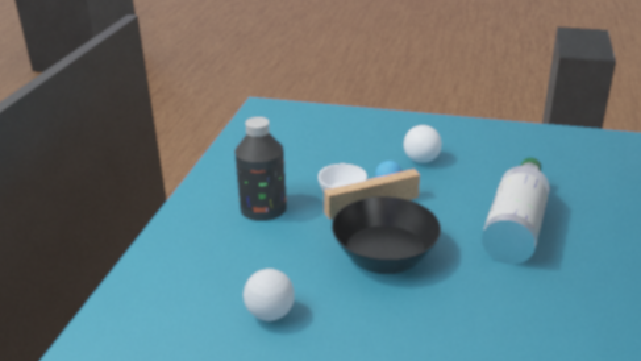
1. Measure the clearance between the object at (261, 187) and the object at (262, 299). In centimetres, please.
16
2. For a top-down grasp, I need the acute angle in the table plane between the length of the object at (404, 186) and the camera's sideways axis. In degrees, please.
22
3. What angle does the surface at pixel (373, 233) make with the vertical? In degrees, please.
89
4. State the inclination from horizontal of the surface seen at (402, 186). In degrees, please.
89
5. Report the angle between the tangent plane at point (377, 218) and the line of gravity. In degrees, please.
31
